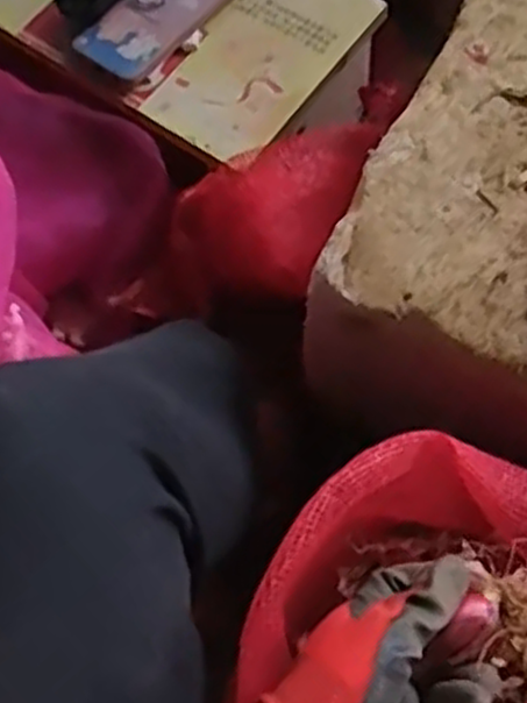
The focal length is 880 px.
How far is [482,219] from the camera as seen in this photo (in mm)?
590

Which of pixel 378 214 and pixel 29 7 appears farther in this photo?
pixel 29 7

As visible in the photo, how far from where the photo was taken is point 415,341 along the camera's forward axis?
579 mm

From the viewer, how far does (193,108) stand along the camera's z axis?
0.80 meters

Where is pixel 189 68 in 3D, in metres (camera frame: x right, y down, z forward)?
(-0.069, -0.262, 0.818)

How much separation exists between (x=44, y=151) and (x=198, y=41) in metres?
0.18

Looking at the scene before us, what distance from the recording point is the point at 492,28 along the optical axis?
0.65 m

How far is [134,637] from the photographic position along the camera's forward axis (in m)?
0.38

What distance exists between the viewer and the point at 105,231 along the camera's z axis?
799 millimetres

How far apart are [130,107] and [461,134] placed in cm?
32.8

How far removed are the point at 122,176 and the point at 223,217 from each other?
120 mm

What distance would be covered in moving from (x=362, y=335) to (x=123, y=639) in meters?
0.30

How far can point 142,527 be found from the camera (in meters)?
0.39

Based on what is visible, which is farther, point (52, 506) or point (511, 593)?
point (511, 593)

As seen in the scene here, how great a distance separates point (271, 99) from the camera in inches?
31.20

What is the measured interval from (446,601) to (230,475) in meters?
0.21

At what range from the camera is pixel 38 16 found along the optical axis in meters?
0.85

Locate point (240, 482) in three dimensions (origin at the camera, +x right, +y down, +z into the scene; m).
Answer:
(-0.016, 0.091, 0.604)

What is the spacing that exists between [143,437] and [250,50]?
1.720 feet

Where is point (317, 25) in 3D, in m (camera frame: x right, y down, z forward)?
(0.051, -0.307, 0.833)

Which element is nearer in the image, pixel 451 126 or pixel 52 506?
pixel 52 506

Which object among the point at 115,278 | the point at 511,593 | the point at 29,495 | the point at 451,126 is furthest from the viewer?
the point at 115,278

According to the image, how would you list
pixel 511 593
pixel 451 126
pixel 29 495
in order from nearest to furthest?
pixel 29 495
pixel 511 593
pixel 451 126
